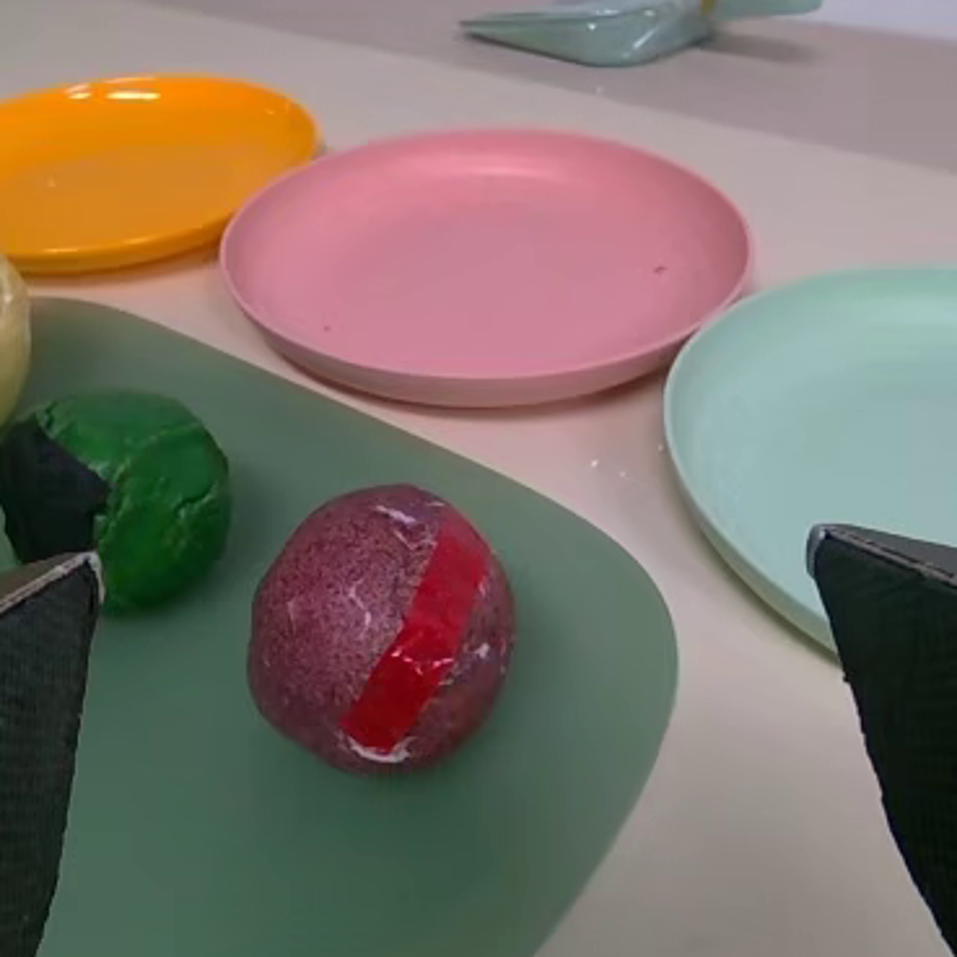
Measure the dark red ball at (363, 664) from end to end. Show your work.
Actual span ≈ 5.7 cm
Edge pixels: (310, 747), (461, 514)
Span in pixels = sqrt((461 - 310)^2 + (747 - 514)^2) = 278 px
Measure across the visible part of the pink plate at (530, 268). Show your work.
Actual span ≈ 18.7 cm
Edge pixels: (224, 268), (748, 268)
Span in pixels = 748 - 224 = 524 px
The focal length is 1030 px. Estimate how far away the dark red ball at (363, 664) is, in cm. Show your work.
Distance from the camera = focal length * actual span / span in pixels = 1030 * 5.7 / 278 = 21.1 cm
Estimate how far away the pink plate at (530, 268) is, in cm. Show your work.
Distance from the camera = focal length * actual span / span in pixels = 1030 * 18.7 / 524 = 36.8 cm
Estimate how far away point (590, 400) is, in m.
0.33
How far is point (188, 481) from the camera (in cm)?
24.4
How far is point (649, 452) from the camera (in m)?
0.31
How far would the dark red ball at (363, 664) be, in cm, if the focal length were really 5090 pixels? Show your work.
Distance from the camera = focal length * actual span / span in pixels = 5090 * 5.7 / 278 = 104.4 cm
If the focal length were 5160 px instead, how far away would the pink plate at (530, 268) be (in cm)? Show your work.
Distance from the camera = focal length * actual span / span in pixels = 5160 * 18.7 / 524 = 184.1 cm
